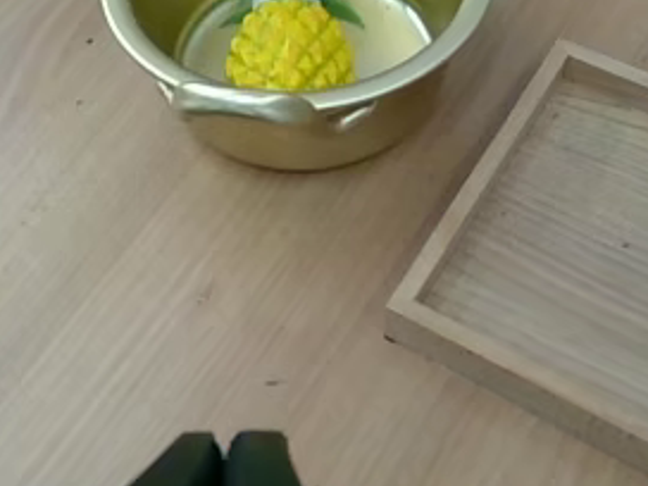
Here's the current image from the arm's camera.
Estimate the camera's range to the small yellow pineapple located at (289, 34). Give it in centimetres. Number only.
37.8
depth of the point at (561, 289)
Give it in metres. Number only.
0.367
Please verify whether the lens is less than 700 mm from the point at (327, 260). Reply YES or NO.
YES.
